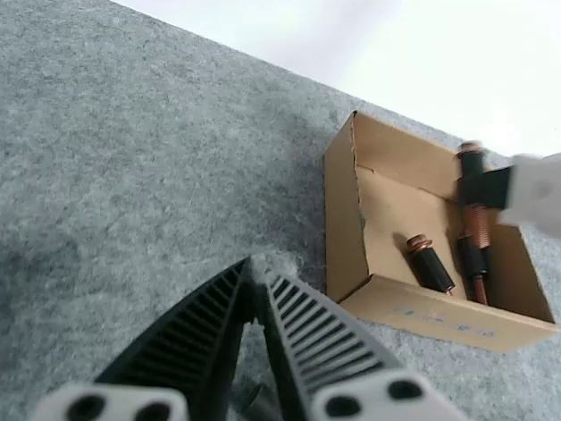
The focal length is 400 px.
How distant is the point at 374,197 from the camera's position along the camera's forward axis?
34.7 cm

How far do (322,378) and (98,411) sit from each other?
4.1cm

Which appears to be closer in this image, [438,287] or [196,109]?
[438,287]

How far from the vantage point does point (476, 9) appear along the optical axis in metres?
0.36

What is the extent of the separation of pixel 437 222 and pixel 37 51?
34.7cm

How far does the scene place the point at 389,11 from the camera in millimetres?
364

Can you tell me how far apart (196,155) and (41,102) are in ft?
0.34

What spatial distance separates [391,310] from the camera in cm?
25.5

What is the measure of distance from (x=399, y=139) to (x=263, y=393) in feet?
0.74

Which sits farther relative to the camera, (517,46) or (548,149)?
(548,149)

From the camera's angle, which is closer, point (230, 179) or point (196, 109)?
point (230, 179)

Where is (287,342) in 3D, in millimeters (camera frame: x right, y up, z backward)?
(1, -29, -90)

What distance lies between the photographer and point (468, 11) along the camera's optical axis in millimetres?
363

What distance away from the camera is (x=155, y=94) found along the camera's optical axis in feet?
1.02

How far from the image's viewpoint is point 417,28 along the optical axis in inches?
14.78

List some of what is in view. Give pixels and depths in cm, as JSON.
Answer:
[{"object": "box", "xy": [346, 220], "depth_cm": 27.2}]

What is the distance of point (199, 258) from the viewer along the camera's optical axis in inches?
9.68

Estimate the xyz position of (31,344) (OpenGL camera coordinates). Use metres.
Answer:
(-0.114, -0.062, -0.185)
